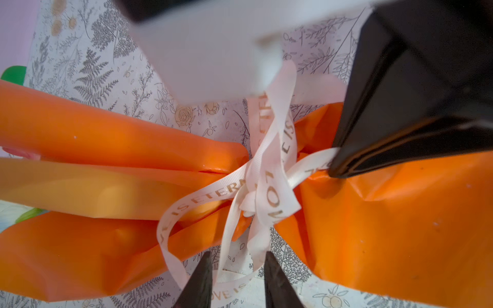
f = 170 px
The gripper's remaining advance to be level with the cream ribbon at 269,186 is 0.006 m.
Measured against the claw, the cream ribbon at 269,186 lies right.
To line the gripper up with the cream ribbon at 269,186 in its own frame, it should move 0.015 m to the right and 0.042 m up.
